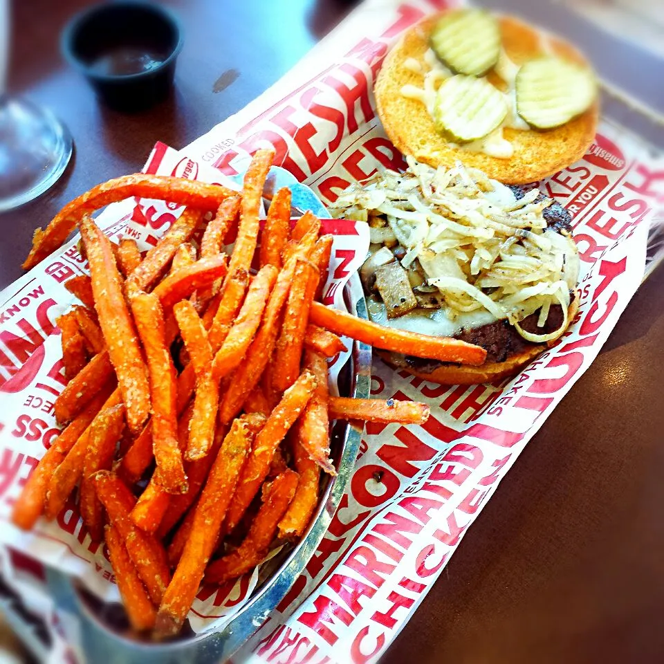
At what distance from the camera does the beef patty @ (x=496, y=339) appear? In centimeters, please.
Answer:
38.9 centimetres
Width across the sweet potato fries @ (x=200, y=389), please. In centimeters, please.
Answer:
14.0 centimetres
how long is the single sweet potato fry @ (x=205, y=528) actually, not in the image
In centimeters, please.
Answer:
8.6 centimetres
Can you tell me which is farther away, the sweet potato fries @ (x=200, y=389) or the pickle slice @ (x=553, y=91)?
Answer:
the pickle slice
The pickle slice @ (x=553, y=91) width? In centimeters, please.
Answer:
3.4 centimetres
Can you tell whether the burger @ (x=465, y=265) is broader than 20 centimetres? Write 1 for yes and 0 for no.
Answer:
0
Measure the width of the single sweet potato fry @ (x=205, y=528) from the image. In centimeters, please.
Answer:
1.0 centimetres
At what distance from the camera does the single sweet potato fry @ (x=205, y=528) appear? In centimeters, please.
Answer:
31.2 centimetres
